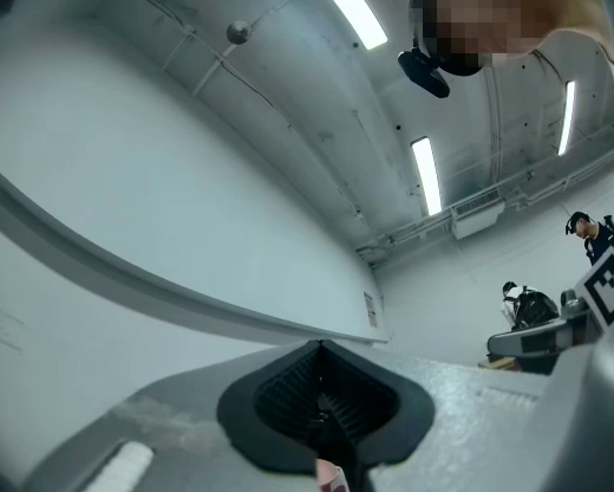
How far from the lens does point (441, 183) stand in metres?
2.420

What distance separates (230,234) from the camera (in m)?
1.105

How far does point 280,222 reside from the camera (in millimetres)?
1628

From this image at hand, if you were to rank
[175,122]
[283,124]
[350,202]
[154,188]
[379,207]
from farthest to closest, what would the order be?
1. [379,207]
2. [350,202]
3. [283,124]
4. [175,122]
5. [154,188]

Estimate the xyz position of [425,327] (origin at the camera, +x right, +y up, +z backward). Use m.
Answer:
(2.009, -1.380, -2.519)

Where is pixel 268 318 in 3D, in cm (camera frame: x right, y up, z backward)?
(-26.2, -49.2, -114.4)

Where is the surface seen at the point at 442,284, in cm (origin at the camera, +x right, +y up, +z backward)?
(240.5, -68.4, -266.4)

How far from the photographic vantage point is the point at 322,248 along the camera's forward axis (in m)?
2.133

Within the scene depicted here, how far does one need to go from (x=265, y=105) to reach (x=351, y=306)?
2422mm

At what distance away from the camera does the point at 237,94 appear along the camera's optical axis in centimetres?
135.2

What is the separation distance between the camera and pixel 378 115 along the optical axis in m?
1.669

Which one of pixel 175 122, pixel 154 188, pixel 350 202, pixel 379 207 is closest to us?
pixel 154 188

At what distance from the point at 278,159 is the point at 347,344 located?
2.138 metres

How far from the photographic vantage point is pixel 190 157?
3.428 feet

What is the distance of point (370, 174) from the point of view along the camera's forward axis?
7.449ft

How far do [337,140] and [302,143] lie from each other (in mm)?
544

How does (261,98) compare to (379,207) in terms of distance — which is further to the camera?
(379,207)

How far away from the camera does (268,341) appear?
116.5 centimetres

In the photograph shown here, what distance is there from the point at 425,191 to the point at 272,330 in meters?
2.212

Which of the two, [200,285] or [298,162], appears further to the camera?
[298,162]

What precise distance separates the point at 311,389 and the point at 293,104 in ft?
7.258

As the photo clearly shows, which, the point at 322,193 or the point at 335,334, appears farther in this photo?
the point at 322,193

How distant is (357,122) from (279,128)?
0.885 m
